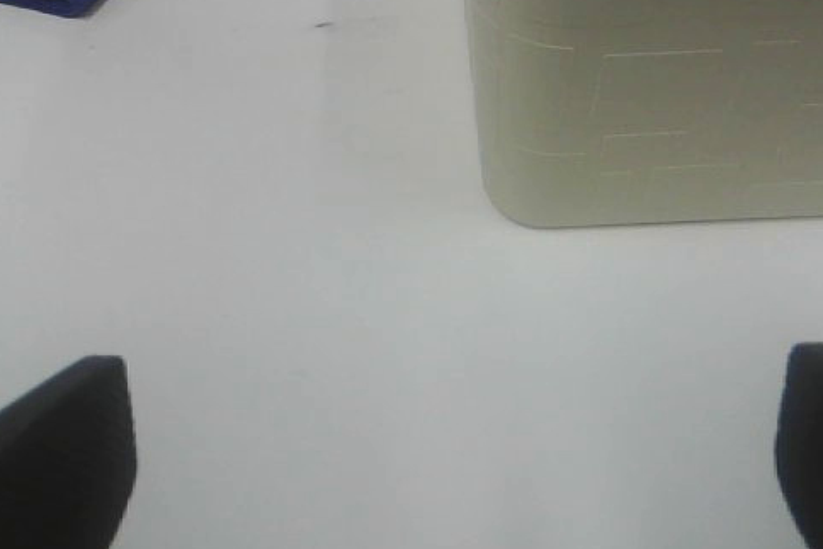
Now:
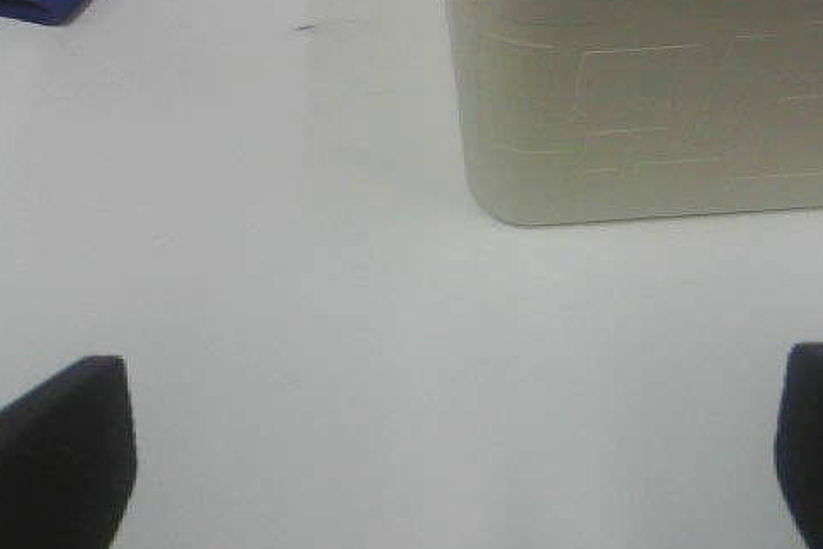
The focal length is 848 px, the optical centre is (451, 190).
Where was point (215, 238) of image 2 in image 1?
[230, 233]
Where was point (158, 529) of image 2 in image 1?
[169, 521]
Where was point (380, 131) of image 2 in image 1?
[396, 130]
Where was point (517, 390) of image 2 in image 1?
[529, 391]
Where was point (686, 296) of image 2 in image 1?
[700, 302]
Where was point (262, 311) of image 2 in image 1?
[276, 307]
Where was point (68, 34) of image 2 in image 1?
[88, 27]
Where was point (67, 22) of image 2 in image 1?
[87, 15]
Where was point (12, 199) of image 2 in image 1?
[30, 189]
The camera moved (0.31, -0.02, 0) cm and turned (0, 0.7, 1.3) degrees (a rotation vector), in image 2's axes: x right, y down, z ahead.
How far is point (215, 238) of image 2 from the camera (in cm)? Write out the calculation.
Same point in image 1: (230, 233)
Lens distortion: small
With the camera's turn undone = (230, 233) rotated by (0, -0.7, -1.3) degrees = (220, 238)
Shift in x = 220 - 215 = 5 px, too small to triangulate
Depth ≈ 43.8 cm
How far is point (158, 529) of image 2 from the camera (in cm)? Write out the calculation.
Same point in image 1: (169, 521)
Lens distortion: small
With the camera's turn undone = (169, 521) rotated by (0, -0.7, -1.3) degrees = (165, 529)
Shift in x = 165 - 158 = 7 px, too small to triangulate
Depth ≈ 34.6 cm
